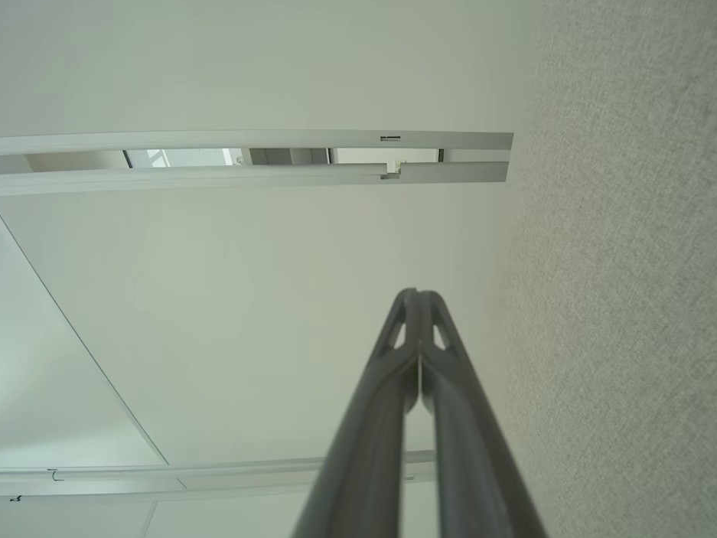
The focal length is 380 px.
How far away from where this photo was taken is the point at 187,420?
1.13 m

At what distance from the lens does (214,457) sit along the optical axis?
1.23 metres

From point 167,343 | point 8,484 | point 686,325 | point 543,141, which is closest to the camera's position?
point 686,325

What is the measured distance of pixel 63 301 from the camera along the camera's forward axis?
2.955 feet

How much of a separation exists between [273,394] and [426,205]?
26.55 inches

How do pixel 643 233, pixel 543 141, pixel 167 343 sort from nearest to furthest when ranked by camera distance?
pixel 643 233 → pixel 543 141 → pixel 167 343

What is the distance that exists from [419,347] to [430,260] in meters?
0.75

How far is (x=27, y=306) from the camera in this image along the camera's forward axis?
0.89 meters

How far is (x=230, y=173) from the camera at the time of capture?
28.09 inches

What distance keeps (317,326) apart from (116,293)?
437mm

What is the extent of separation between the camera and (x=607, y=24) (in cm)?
19.7

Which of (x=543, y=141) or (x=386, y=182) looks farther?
(x=386, y=182)

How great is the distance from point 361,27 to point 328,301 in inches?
21.61

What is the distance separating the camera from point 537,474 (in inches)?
11.45

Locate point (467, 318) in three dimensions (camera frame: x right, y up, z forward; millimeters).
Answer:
(270, -123, 908)

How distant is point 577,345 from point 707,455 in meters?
0.10

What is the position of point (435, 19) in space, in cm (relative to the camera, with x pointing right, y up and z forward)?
(11.6, 38.1, 56.1)

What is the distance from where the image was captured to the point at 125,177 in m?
0.73

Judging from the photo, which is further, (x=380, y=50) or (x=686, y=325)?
(x=380, y=50)

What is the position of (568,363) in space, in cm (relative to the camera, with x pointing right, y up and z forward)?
(14.3, -6.5, 24.1)

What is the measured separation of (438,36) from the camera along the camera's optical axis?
0.57 m

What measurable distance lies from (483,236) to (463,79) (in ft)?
1.02

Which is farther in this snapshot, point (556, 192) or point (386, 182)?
point (386, 182)
